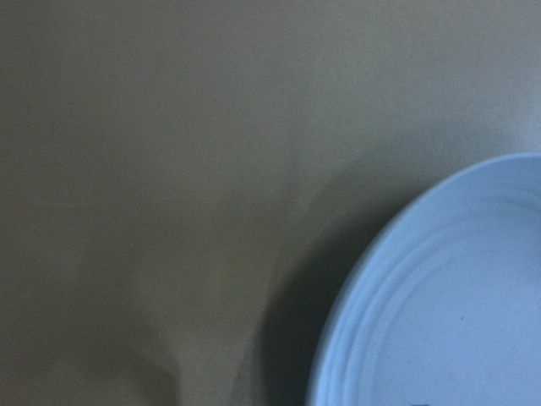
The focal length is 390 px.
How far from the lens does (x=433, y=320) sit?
0.184 meters

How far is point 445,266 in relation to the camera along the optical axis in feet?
0.611

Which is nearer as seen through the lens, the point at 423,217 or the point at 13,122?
the point at 13,122

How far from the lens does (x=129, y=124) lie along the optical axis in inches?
5.79

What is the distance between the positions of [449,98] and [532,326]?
12.6 cm

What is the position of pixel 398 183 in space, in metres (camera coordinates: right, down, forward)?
(0.060, -0.010, 0.185)

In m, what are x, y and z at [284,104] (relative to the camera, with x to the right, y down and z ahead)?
(0.006, -0.043, 0.166)

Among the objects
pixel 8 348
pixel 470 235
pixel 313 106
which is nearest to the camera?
pixel 8 348

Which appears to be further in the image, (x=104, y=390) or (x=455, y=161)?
(x=455, y=161)

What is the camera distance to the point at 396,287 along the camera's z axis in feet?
0.577

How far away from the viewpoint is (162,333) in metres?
0.150

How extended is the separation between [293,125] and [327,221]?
0.044 metres

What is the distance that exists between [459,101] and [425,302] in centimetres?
10.1

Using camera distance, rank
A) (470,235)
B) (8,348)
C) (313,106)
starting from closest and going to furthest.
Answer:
(8,348) < (313,106) < (470,235)

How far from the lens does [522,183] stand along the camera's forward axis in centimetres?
18.7

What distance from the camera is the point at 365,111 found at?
0.179m

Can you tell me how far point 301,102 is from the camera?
16.9cm

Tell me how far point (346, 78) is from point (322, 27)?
0.024 metres

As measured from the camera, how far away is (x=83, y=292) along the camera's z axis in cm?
14.2

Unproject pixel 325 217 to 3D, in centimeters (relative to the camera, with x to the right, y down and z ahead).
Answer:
(2.4, 0.5, 17.3)

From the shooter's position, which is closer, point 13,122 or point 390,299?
point 13,122

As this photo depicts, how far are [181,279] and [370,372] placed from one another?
0.093m

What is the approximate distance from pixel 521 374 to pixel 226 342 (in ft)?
0.515
